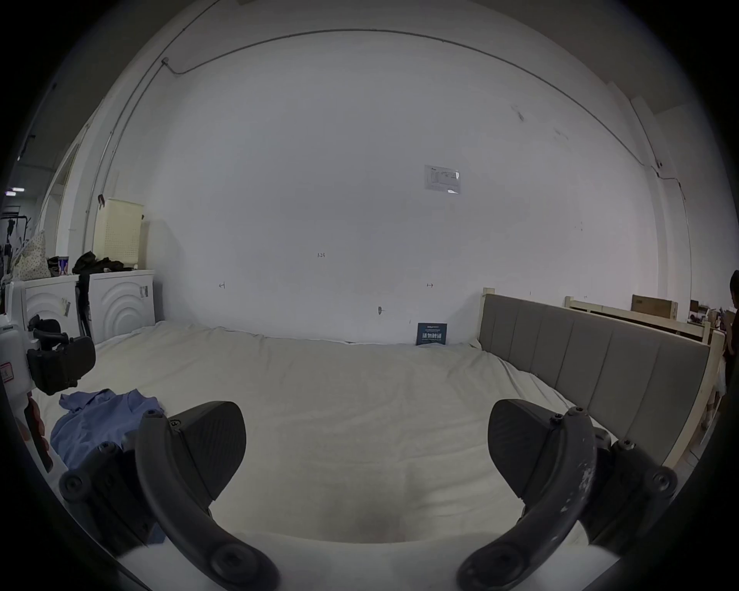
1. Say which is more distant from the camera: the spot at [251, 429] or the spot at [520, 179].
The spot at [520, 179]
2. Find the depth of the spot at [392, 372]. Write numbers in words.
Seventy-nine centimetres
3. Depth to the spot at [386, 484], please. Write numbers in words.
Thirty centimetres
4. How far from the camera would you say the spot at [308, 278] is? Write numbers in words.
One hundred seventeen centimetres
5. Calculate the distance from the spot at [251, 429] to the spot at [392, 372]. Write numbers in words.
Fifty-three centimetres
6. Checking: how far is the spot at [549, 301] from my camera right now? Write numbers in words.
One hundred twenty-three centimetres
